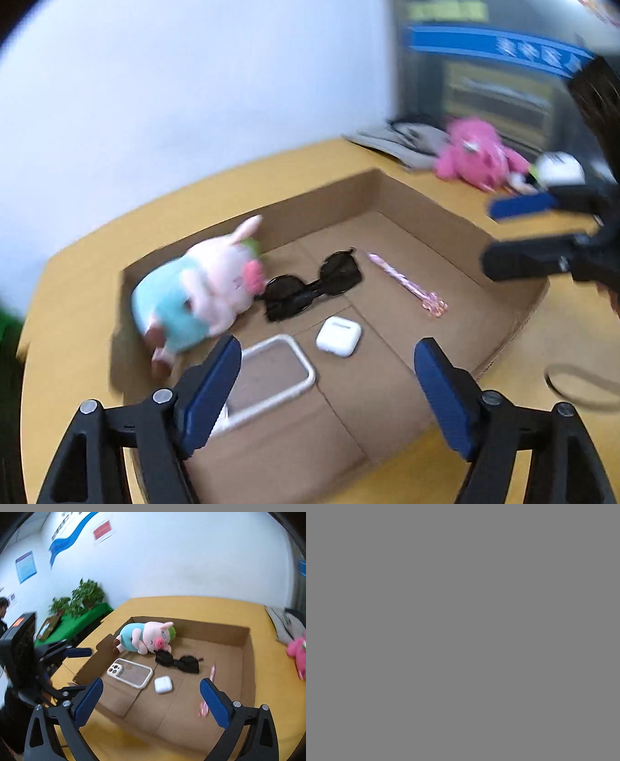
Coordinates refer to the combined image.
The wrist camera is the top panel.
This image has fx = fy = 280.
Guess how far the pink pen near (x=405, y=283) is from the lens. 328 mm.
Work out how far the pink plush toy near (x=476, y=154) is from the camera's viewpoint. 473 mm.
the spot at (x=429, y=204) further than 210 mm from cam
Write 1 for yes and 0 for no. 1
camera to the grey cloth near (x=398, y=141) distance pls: 691 mm.
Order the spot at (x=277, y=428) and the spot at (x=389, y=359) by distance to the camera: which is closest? The spot at (x=277, y=428).
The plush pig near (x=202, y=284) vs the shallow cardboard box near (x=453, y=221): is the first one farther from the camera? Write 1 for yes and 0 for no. 0
